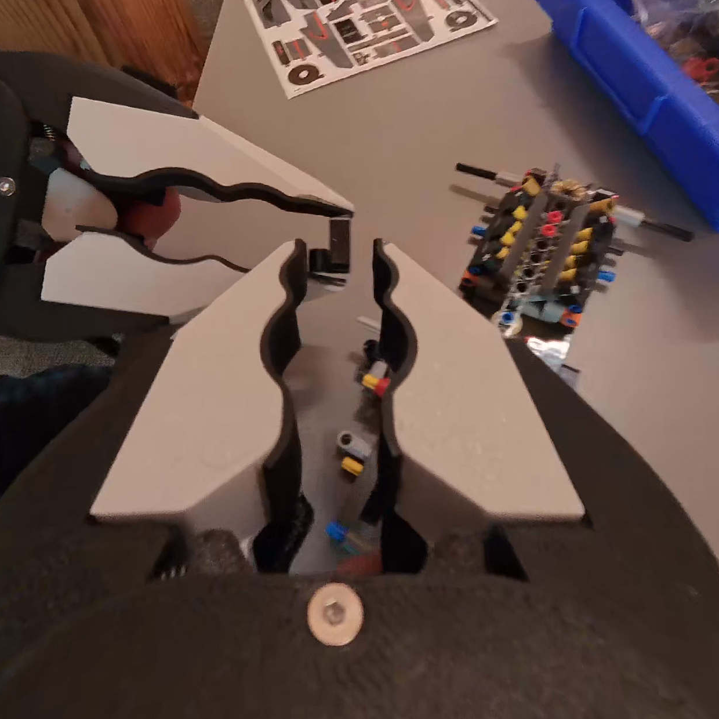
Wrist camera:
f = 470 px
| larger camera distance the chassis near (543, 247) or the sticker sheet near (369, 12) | The sticker sheet. |
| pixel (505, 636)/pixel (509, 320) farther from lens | Pixel (509, 320). |
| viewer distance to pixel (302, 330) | 10 inches. |
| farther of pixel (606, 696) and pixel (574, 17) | Pixel (574, 17). |
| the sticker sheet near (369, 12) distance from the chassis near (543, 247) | 10 inches. |
